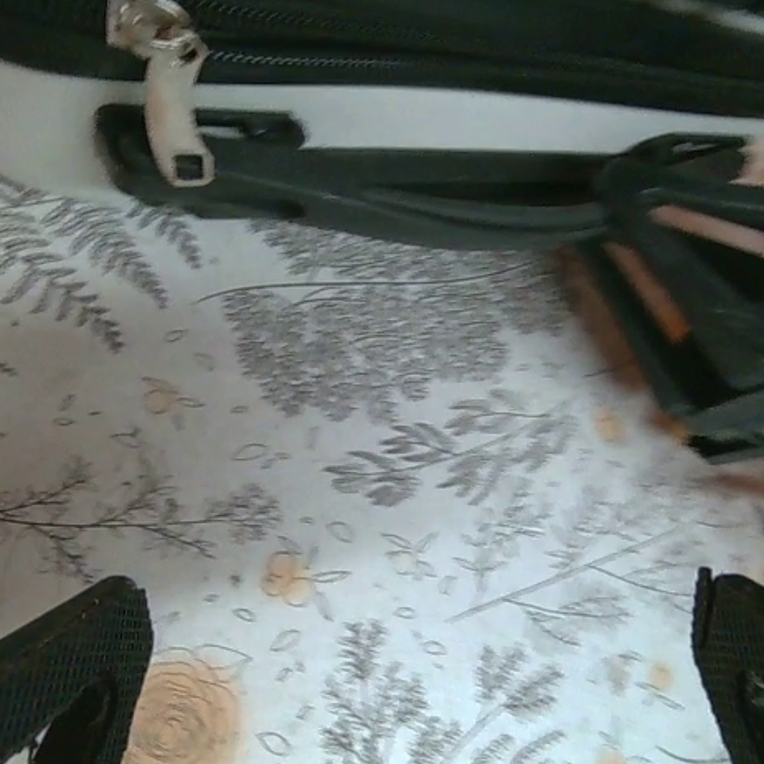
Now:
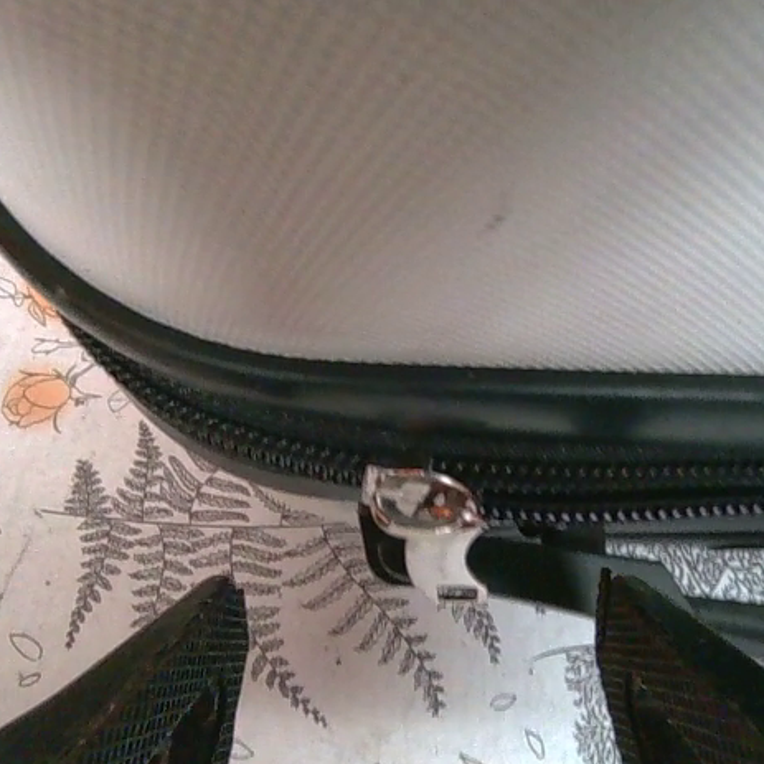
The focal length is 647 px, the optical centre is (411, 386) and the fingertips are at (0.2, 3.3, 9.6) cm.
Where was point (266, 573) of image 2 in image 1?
out of view
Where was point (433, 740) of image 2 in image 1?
[118, 370]
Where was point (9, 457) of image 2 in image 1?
out of view
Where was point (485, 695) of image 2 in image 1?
[159, 333]
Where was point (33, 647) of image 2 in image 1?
out of view
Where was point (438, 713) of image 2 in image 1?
[119, 351]
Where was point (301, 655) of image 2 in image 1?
out of view
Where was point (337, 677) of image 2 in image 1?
[16, 336]
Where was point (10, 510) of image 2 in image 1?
out of view
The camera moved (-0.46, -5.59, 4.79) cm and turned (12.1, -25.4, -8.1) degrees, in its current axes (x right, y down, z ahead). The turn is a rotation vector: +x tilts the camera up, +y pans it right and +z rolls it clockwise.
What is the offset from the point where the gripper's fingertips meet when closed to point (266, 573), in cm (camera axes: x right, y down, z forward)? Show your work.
Match in image 1: out of view, so can't triangulate
Depth by eye ≈ 17.3 cm
Right of the camera = (x − centre x) × depth / focal length = (266 − 411) × 17.3 / 647 = -3.9 cm
Down from the camera = (y − centre y) × depth / focal length = (573 − 386) × 17.3 / 647 = 5.0 cm
From the fingertips = (right, down, depth) − fingertips = (-3.9, 5.0, 17.3) − (0.2, 3.3, 9.6) = (-4.1, 1.7, 7.7) cm
Between the fingers? no
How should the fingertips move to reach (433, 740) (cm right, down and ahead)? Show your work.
Match in image 1: (118, 370)
Lens distortion: small
Without the rotation = (118, 370) rotated by (-12.1, 25.4, 8.1) degrees = (417, 486)
Disparity in y = 486 − 740 = -254 px
Pixels from centre = 486 − 386 = 100 px
Depth = (focal length × move down − pixels from centre × move ahead) / disparity = (647 × (-5.59) − 100 × 4.79) / (-254) = (-3616.73 − 479) / (-254) = -4095.73 / (-254) = 16.1 cm
Right of the camera = (x − centre x) × depth / focal length = (433 − 411) × 16.1 / 647 = 0.5 cm
Down from the camera = (y − centre y) × depth / focal length = (740 − 386) × 16.1 / 647 = 8.8 cm
From the fingertips = (right, down, depth) − fingertips = (0.5, 8.8, 16.1) − (0.2, 3.3, 9.6) = (0.3, 5.5, 6.5) cm
Between the fingers? no
